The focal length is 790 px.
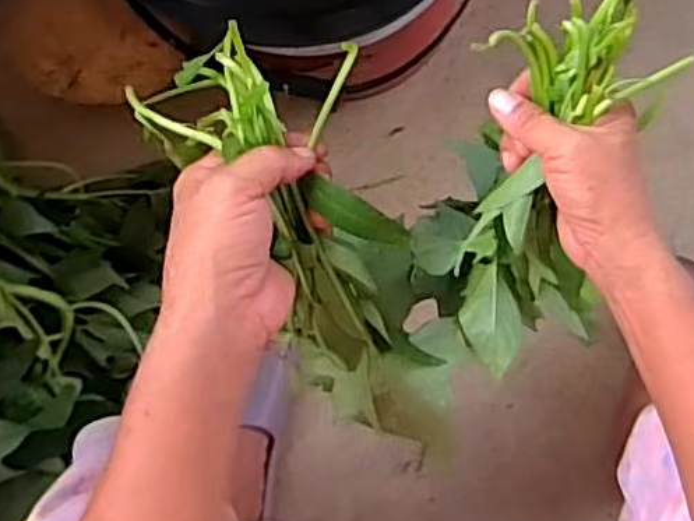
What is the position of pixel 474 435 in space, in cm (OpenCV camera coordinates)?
(13.5, 17.6, 83.2)

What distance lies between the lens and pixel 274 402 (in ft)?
2.704

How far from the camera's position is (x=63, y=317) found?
2.625 feet

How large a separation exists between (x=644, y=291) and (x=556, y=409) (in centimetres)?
47.5

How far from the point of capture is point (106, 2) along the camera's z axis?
2.476 feet

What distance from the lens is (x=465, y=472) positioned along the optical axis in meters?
0.837

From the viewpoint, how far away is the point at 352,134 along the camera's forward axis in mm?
855

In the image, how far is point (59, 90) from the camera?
0.796m

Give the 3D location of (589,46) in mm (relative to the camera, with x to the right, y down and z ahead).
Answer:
(117, -103, 361)

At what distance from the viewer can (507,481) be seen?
2.718ft

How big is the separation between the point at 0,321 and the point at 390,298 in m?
0.375

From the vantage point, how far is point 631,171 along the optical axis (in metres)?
0.374

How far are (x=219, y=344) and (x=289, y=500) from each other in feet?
1.630

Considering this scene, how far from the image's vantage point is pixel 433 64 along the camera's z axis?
0.856 metres

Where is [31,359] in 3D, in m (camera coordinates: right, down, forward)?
(-0.251, 0.076, 0.766)
